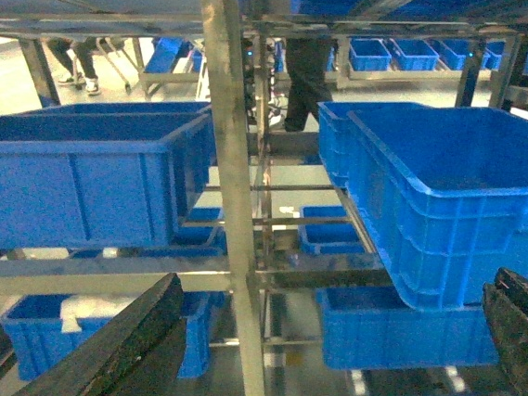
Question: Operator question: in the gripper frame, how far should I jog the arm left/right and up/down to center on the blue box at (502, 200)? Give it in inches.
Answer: Move 7.7 in right and 5.2 in down.

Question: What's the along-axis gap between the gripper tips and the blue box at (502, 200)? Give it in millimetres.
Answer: Roughly 254 mm.

